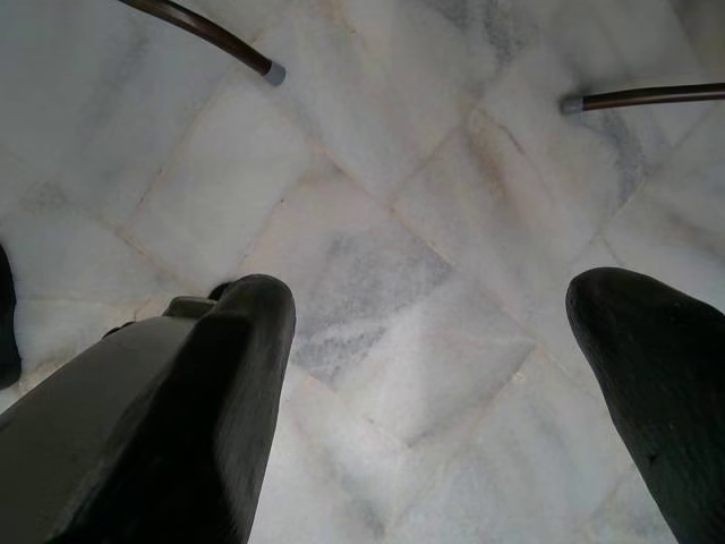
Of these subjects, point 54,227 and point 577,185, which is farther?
point 577,185

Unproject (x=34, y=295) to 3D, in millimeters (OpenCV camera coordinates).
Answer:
(-404, 36, 566)

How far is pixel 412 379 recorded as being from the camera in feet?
2.159

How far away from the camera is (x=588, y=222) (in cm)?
71.0

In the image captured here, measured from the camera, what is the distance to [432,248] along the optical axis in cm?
65.8

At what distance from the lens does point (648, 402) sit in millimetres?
74

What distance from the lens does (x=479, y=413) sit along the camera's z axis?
26.87 inches

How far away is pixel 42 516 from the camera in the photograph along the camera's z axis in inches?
4.84

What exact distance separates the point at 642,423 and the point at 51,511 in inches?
5.64

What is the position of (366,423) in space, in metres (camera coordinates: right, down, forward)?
(0.007, 0.222, 0.648)

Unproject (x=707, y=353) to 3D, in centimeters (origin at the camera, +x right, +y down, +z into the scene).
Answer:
(4.9, 1.2, 6.4)

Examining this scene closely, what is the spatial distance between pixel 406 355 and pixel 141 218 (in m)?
0.398

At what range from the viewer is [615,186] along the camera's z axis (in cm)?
72.6

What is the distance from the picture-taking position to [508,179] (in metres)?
0.674

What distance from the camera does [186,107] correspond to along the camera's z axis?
583 mm

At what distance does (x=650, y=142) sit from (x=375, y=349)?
1.830 ft

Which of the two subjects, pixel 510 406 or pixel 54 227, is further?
pixel 510 406

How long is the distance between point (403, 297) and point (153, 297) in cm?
33.3

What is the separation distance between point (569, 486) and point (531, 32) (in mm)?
699

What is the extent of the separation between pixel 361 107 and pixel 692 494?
0.614m
